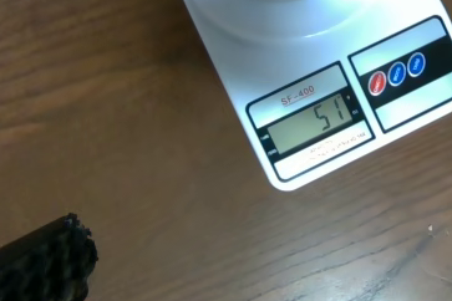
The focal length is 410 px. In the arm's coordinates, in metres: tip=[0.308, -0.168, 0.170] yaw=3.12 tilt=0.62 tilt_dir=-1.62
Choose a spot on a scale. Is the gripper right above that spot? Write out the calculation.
Scale: pixel (306, 77)
Going straight down, the gripper lands at: (279, 197)
Gap right in the image ≈ 0.017 m
Gap up in the image ≈ 0.075 m
Image right, in the arm's axes = (cos(yaw), sin(yaw)) = (cos(3.12), sin(3.12)) = (-1.000, 0.022)
Image up, in the arm's axes = (-sin(yaw), cos(yaw)) = (-0.022, -1.000)
Move = gap right · image right + gap up · image up = 0.017 · (-1.000, 0.022) + 0.075 · (-0.022, -1.000) = (-0.019, -0.075) m
Goal = tip + move = (0.308, -0.168) + (-0.019, -0.075) = (0.289, -0.243) m
Distance to move = √((-0.019)² + (-0.075)²) = 0.077 m
Lined up (within 0.02 m)? 0.077 ≥ 0.02, so no
